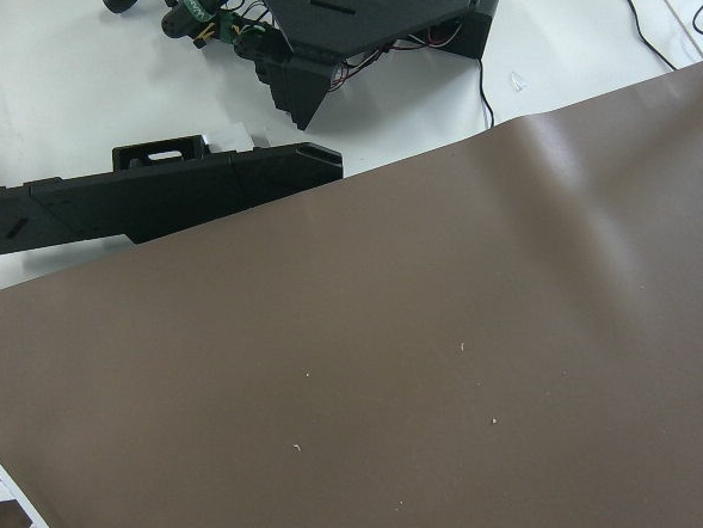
Q: Give the depth of the spot at [51, 98] relative to the camera.
A: 71.9 cm
Q: How far does the camera sit from the spot at [531, 258]?
A: 55.1 cm
Q: In this picture, how far from the camera is the spot at [330, 103]?
A: 72.5 cm
Q: nearer the camera? the spot at [483, 96] or the spot at [578, 331]
A: the spot at [578, 331]
Q: I want to know how far the spot at [555, 47] is from the camera.
A: 76.5 cm
